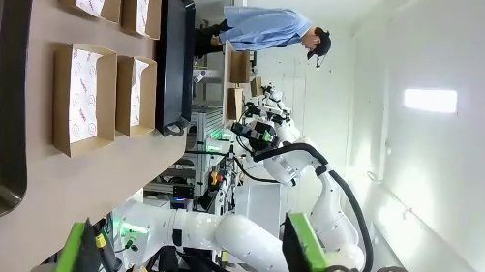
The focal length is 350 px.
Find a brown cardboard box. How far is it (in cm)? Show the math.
Pixel: (106, 63)
Edge pixels: (83, 153), (86, 45)
Size in pixels = sqrt((86 - 83)^2 + (153 - 45)^2) = 108 px
Physical size: about 15.6 cm
Distance from the camera = focal length * physical size / size in pixels = 350 * 15.6 / 108 = 50.6 cm
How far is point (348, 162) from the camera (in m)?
4.869
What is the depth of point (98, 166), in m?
0.568
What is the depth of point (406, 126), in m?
3.293
